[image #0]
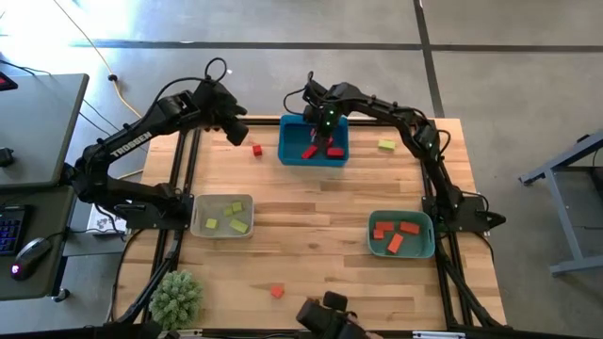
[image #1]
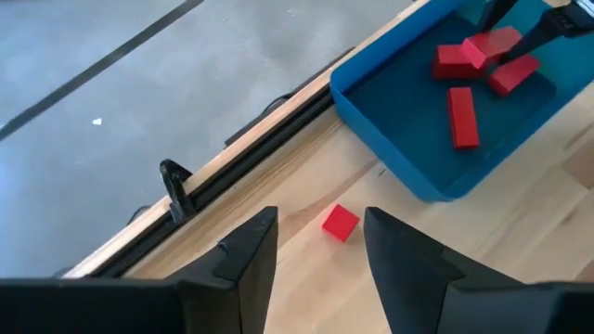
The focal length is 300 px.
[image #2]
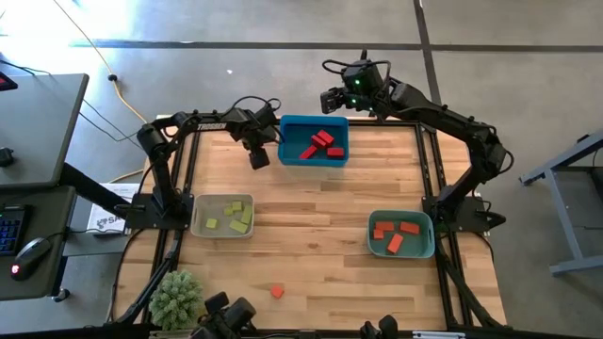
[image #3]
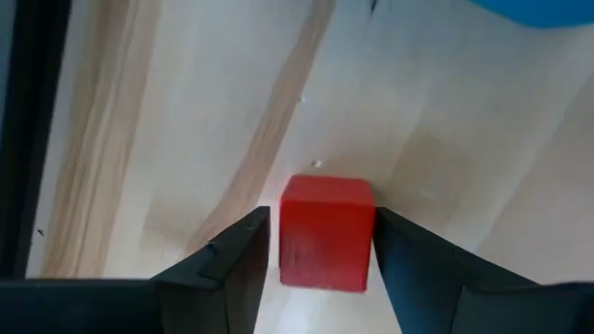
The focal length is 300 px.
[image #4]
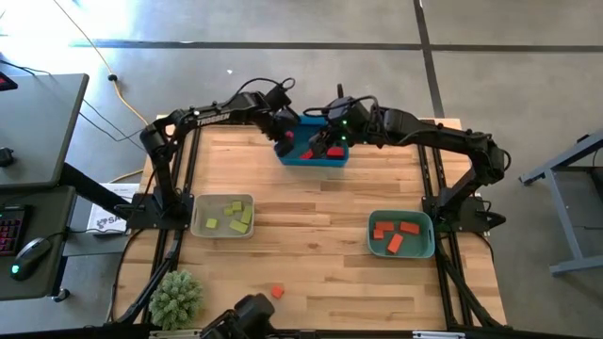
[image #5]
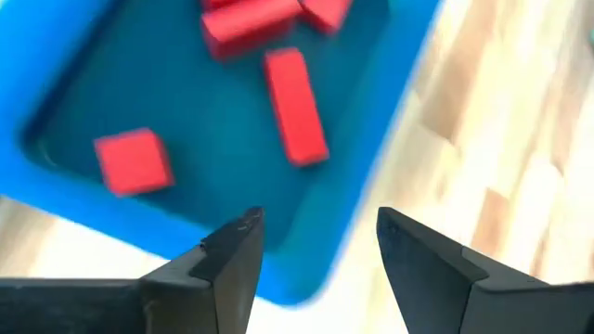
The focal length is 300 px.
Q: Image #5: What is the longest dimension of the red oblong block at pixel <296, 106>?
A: 7.9 cm
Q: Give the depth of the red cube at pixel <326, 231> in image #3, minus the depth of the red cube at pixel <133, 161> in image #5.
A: -7.4 cm
